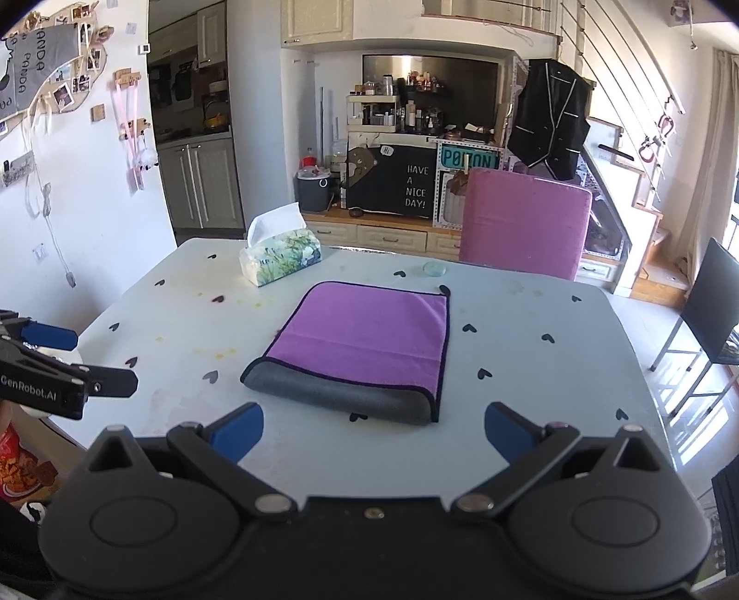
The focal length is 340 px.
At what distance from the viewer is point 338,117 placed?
231.7 centimetres

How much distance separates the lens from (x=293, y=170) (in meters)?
2.266

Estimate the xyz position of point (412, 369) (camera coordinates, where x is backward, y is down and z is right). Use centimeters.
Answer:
(-54.0, 7.9, 5.6)

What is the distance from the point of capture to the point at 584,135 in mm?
1519

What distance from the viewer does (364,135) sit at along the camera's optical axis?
2021 mm

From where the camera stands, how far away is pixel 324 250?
0.868 m

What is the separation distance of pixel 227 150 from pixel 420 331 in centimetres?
234.2

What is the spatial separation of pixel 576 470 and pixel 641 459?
1.9cm

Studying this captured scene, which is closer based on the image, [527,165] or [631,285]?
[527,165]

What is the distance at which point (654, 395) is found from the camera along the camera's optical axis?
1.386 meters

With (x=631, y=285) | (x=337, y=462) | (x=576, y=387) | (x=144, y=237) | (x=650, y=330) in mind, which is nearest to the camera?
(x=337, y=462)

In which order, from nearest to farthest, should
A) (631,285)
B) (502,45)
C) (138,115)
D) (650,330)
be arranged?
(138,115), (502,45), (650,330), (631,285)

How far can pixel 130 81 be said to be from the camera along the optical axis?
79.4cm

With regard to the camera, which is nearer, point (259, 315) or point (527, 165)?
point (259, 315)

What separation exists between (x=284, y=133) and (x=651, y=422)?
94.48 inches

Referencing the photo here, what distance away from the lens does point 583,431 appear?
43.6cm

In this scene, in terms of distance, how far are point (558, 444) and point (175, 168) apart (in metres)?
3.115

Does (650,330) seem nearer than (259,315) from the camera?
No

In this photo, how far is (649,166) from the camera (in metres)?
1.524

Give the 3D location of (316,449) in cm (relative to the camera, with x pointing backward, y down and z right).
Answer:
(-42.7, 17.2, -8.0)

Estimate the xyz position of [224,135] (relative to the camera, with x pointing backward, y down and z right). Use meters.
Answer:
(-2.083, -1.355, -1.118)

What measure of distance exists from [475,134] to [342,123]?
1.032 meters

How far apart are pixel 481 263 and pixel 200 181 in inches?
88.43
